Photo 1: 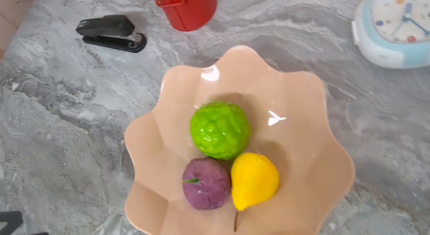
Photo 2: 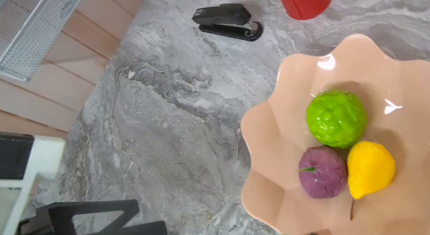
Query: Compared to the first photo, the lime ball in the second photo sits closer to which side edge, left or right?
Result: Right
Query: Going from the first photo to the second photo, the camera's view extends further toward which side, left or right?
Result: Left
